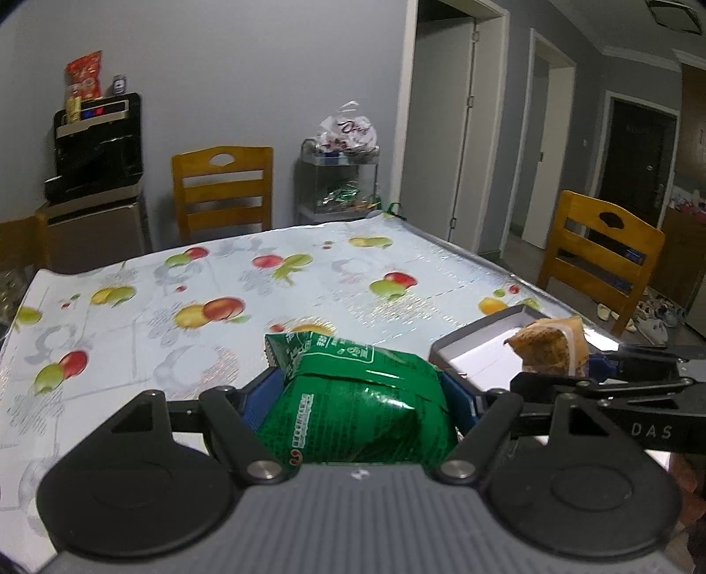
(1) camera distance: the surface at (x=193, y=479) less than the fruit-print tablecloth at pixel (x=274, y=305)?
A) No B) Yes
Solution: B)
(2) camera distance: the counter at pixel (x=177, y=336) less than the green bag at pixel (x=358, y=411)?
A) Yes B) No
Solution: B)
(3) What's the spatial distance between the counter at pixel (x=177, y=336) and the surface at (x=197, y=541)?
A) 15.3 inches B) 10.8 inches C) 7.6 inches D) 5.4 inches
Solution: A)
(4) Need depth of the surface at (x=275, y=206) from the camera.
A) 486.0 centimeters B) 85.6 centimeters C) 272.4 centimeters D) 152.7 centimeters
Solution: D)
